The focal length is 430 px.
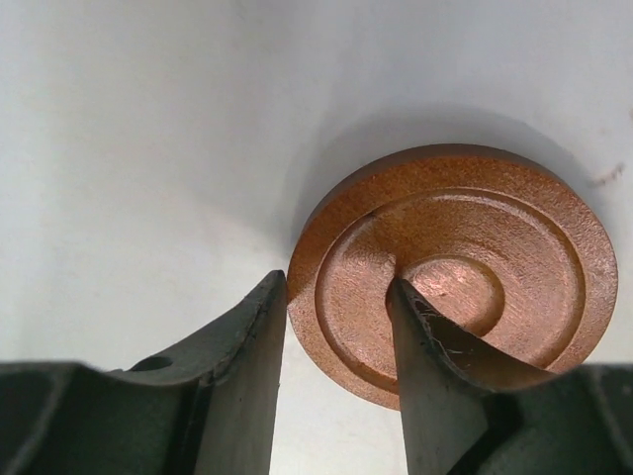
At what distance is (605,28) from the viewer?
0.343 ft

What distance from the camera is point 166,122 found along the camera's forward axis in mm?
144

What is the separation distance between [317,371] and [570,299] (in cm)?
10.6

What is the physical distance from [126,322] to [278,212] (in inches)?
3.79

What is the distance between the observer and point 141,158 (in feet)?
0.500

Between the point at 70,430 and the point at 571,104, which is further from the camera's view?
the point at 571,104

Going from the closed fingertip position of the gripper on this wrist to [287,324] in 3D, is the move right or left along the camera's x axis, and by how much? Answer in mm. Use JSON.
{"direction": "left", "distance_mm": 20}

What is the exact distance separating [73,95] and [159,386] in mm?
129

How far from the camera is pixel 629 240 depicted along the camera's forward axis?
13.0 cm

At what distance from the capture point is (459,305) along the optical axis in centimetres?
14.4

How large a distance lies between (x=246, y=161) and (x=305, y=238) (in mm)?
33

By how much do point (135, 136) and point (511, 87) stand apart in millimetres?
121

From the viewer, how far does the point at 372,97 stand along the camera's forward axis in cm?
12.6

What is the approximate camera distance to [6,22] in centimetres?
13.8

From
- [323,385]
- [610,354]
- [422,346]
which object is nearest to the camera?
[422,346]

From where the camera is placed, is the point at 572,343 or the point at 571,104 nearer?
the point at 571,104

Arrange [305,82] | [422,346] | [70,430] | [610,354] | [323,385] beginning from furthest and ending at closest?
1. [323,385]
2. [610,354]
3. [305,82]
4. [422,346]
5. [70,430]

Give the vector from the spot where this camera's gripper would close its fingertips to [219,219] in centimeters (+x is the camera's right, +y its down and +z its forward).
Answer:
(-4.4, -2.5, 0.9)

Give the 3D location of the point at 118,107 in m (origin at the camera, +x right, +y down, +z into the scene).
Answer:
(-0.065, -0.043, 0.145)

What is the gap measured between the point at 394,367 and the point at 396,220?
0.063 meters

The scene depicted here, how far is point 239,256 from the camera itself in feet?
0.541

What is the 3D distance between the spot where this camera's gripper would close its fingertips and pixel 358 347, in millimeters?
27

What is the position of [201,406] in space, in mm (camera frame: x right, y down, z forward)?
(-17, 26, 66)

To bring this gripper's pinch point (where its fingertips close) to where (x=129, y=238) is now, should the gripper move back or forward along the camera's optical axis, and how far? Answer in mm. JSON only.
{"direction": "forward", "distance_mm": 22}

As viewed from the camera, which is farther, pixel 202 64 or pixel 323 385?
pixel 323 385

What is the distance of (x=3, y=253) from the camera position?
0.622 feet

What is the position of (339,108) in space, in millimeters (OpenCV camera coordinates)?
(7, -39, 129)
